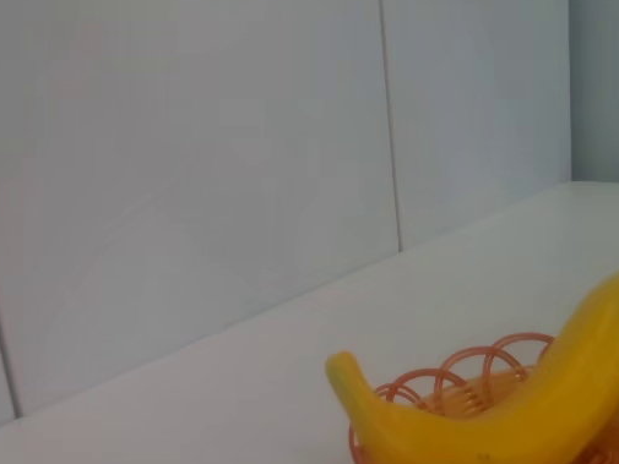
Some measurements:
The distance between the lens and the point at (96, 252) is 52.7 centimeters.
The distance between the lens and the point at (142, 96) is 53.5 centimeters.
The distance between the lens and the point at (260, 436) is 43.5 centimeters.
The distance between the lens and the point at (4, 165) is 47.7 centimeters.
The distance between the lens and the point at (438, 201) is 80.0 centimeters.
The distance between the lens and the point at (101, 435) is 46.4 centimeters.
